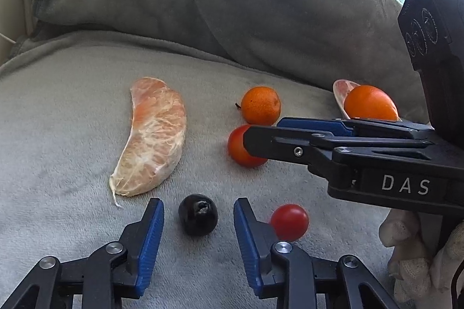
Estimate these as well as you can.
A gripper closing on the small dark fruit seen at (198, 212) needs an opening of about 21 mm.
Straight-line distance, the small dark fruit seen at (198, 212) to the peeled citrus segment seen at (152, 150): 48 mm.
